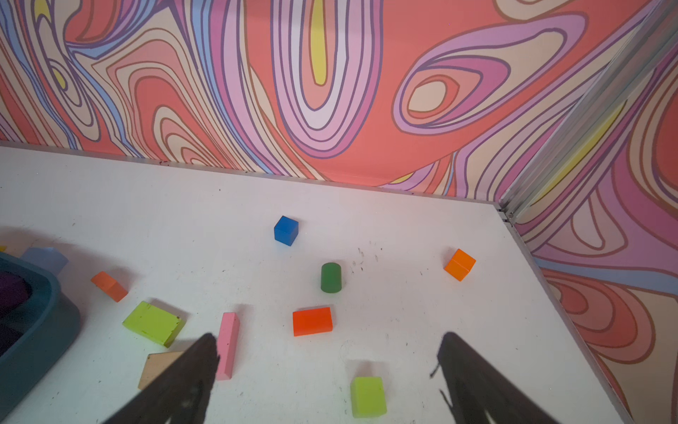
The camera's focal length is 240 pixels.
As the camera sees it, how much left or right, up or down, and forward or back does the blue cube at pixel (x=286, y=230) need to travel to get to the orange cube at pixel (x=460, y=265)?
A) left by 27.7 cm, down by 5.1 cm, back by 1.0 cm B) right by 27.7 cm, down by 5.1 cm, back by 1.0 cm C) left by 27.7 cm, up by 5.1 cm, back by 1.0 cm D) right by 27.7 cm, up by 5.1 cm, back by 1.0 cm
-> B
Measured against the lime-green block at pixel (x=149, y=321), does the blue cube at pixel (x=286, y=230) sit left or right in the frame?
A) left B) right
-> B
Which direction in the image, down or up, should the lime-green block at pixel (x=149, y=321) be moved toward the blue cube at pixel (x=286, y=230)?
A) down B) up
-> B
